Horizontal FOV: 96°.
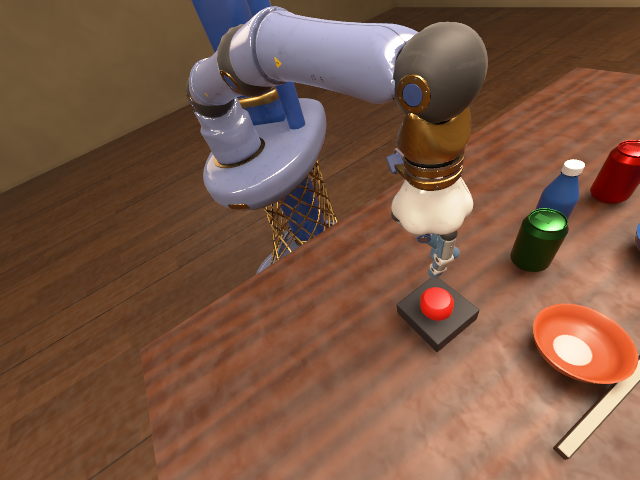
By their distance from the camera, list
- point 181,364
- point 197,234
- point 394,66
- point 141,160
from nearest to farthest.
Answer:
point 394,66, point 181,364, point 197,234, point 141,160

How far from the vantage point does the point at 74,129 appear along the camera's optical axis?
373.2 cm

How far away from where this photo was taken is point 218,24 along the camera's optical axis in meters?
0.766

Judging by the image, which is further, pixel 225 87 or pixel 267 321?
pixel 267 321

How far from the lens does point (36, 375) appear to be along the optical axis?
5.320 feet

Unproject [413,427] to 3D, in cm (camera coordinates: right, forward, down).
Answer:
(14.3, 44.2, 28.7)

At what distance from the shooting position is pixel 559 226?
47.8cm

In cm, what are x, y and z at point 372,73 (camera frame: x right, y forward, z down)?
(4.6, 25.1, -14.5)

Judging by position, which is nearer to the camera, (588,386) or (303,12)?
(588,386)

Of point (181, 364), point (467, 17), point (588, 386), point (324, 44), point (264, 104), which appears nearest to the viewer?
point (324, 44)

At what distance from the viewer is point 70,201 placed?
3.029 m

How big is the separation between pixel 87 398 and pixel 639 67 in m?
4.197

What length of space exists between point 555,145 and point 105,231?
9.816ft

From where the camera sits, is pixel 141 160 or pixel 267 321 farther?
pixel 141 160

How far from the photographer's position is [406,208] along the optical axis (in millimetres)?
328

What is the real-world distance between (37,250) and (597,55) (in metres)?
5.078

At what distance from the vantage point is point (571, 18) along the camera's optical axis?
9.932 feet

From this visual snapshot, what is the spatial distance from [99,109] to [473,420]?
4.953 metres

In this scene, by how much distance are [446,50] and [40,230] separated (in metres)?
3.765

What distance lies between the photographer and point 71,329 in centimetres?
179.3

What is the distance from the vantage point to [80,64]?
11.300 ft

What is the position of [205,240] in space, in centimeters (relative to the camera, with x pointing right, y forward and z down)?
(-81.5, 205.4, 0.4)

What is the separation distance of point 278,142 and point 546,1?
4506 mm
